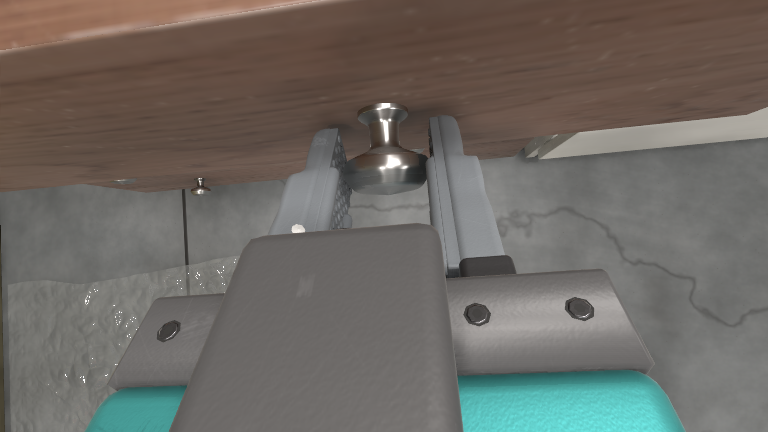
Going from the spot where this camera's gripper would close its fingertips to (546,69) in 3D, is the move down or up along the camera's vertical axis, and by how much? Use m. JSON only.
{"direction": "up", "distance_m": 0.020}

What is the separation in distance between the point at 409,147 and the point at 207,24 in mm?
140

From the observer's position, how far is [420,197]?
80.5 centimetres

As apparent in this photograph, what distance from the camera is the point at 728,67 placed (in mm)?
128

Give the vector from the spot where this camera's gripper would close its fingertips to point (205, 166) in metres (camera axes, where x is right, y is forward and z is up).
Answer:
(-0.107, 0.063, 0.002)

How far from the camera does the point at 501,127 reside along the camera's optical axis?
0.18m

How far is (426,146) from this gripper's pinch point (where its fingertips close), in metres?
0.06

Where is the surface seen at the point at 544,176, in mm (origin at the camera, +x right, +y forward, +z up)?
(334, 775, 82)

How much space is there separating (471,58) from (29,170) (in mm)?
232

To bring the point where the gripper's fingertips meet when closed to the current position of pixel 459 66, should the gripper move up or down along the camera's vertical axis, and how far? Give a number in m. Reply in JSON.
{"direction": "up", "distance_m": 0.018}

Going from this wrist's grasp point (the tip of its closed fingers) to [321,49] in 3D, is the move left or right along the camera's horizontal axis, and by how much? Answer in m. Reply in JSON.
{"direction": "left", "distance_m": 0.018}

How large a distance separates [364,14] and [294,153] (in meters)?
0.13

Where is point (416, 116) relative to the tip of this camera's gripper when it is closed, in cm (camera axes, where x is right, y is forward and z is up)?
(1.2, 0.0, 1.5)

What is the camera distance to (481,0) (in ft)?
0.26

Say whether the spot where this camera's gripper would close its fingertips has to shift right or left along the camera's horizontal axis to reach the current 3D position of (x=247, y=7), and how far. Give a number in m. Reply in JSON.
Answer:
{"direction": "left", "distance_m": 0.030}

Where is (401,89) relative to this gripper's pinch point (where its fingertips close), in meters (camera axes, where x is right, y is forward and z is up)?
(0.004, -0.030, 0.016)

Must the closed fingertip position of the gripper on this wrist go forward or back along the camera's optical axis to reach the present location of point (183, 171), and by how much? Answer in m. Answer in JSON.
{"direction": "forward", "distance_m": 0.073}

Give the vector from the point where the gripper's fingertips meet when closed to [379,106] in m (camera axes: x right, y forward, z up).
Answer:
(-0.003, -0.019, 0.013)

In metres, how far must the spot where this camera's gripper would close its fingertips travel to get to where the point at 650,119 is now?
0.14

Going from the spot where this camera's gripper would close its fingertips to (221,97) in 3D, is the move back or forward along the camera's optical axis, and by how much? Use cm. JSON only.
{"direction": "back", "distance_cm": 3.5}
